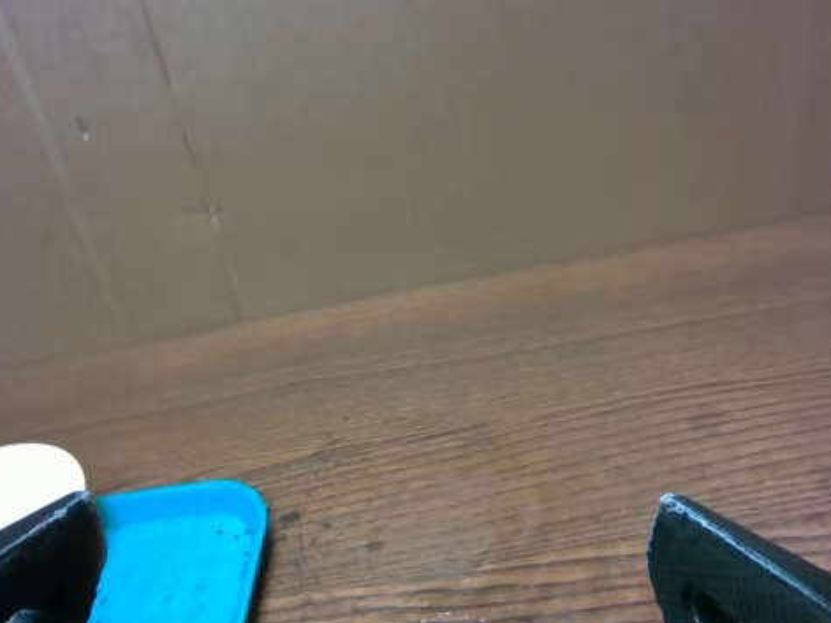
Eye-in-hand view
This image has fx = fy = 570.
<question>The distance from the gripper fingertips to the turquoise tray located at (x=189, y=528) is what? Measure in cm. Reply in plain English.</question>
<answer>The turquoise tray located at (x=189, y=528) is located 30.6 cm from the end effector's fingertips.</answer>
